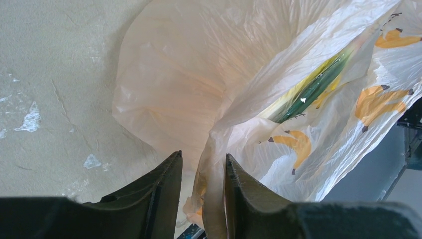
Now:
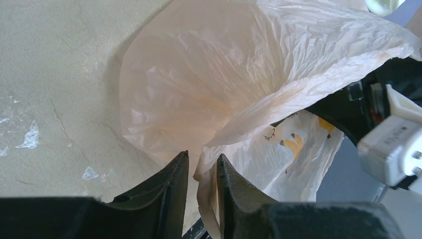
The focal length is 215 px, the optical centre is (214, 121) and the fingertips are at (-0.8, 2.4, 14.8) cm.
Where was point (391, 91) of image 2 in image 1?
out of view
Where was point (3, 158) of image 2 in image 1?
[0, 140]
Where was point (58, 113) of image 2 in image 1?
[61, 96]
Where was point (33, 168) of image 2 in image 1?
[32, 152]
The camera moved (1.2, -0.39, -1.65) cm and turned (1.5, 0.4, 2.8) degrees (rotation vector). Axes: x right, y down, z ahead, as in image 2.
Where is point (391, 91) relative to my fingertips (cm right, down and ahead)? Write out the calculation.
Match in image 1: out of view, so can't triangulate
Depth by eye: about 17.9 cm
Right of the camera: about 15.0 cm
Down from the camera: about -2.5 cm
From the fingertips = (right, down, depth) - fingertips = (15.0, -2.5, 17.9) - (-0.8, 2.4, 14.8) = (15.8, -4.9, 3.1) cm
Between the fingers? no
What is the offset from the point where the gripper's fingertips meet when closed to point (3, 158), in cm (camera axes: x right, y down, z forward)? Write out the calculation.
Match in image 1: (0, 140)
Lens distortion: small
Without the rotation = (0, 140) rotated by (-1.5, -0.4, -2.8) degrees = (-2, 156)
Parallax in x = -2 - 3 = -5 px, too small to triangulate
Depth by eye: about 21.0 cm
Right of the camera: about -20.9 cm
Down from the camera: about 3.6 cm
From the fingertips = (right, down, depth) - fingertips = (-20.9, 3.6, 21.0) - (-0.8, 2.4, 14.8) = (-20.1, 1.2, 6.2) cm
Between the fingers? no
